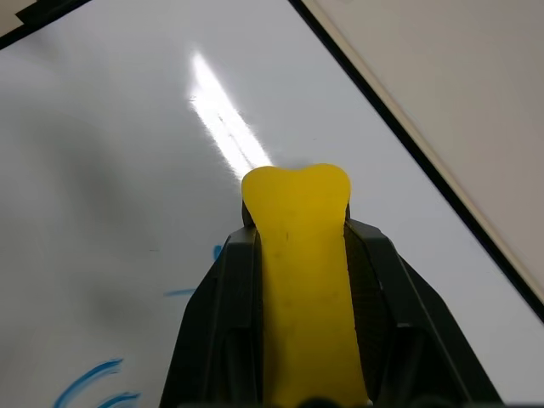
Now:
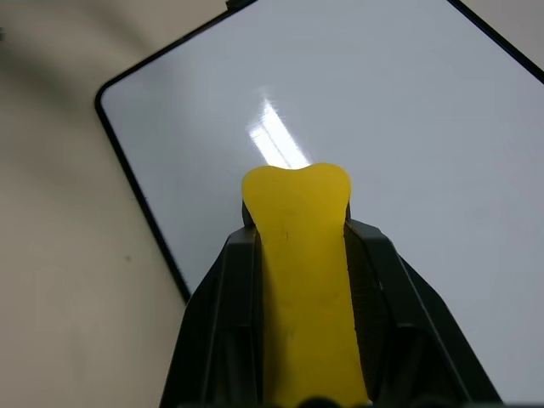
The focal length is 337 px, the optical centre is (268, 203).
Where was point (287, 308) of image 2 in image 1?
moved
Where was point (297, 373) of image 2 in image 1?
moved
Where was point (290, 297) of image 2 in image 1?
moved
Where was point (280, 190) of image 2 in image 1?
moved
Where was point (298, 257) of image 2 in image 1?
moved
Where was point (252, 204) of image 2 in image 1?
moved
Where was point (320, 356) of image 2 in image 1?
moved
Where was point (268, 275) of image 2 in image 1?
moved
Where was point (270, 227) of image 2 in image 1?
moved
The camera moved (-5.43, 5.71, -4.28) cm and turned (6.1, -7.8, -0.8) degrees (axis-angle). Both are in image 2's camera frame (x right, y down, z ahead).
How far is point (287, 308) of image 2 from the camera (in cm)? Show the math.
Same point in image 1: it moved, so can't triangulate
Depth ≈ 8.5 cm
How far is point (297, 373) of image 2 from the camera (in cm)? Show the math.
Same point in image 1: it moved, so can't triangulate
Depth ≈ 7.9 cm
